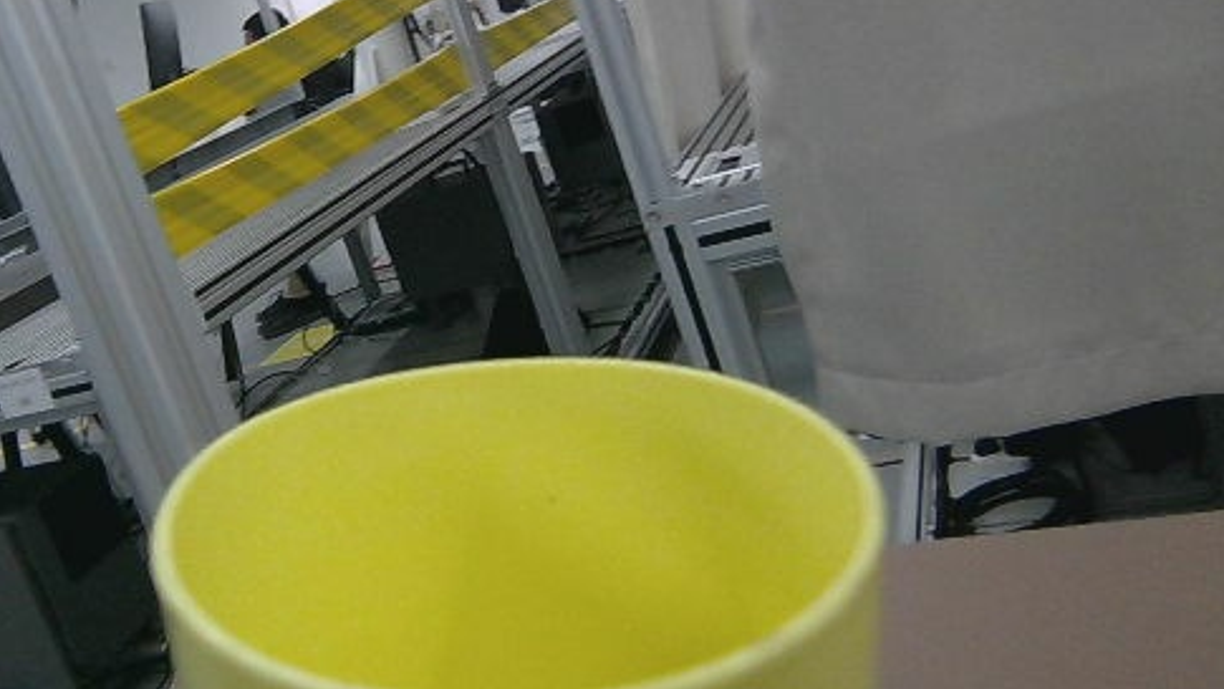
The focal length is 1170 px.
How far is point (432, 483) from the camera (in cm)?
16.0
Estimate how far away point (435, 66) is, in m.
2.112
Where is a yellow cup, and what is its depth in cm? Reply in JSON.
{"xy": [503, 564], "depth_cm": 16.1}
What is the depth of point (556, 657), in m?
0.159
